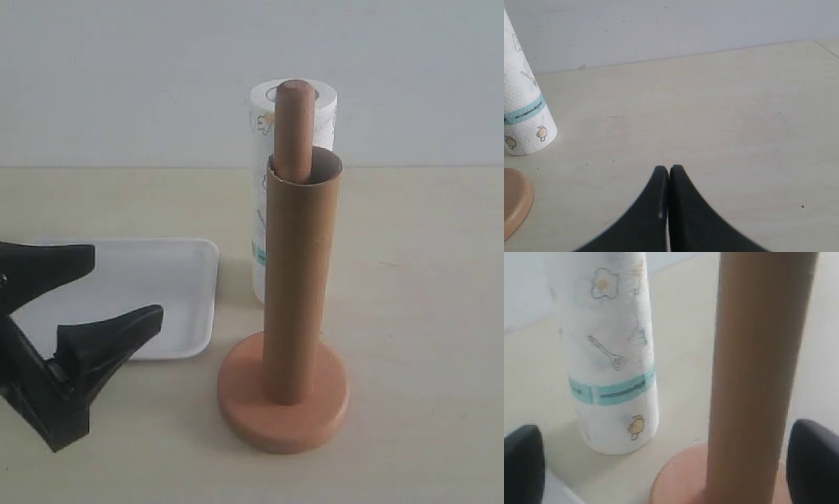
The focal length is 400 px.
Between the white paper towel roll seen at (611, 323) and the brown empty cardboard tube seen at (762, 346), which is further from where the shot was taken? Answer in a sentence. -> Of the brown empty cardboard tube seen at (762, 346) and the white paper towel roll seen at (611, 323), the camera is farther from the white paper towel roll.
Determine whether point (611, 401) is located at a distance greater than 56 cm from the camera. (Y/N) -> N.
Which is closer: point (824, 283), point (804, 343)? Answer in a sentence. -> Point (824, 283) and point (804, 343) differ in depth, and the closer of them is point (804, 343).
